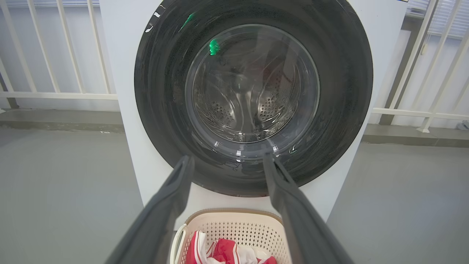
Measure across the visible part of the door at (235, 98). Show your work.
True size ≈ 45.4 cm
Endpoints: (136, 98), (369, 98)
Apparent size = 369 − 136 = 233 px
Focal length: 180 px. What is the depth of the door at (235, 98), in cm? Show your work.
Distance from the camera = focal length × true size / apparent size = 180 × 45.4 / 233 = 35.1 cm
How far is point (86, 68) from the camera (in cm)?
110.5
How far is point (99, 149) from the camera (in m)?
0.999
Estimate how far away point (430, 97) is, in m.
1.164
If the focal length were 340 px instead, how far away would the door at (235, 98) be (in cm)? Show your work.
Distance from the camera = focal length × true size / apparent size = 340 × 45.4 / 233 = 66.2 cm
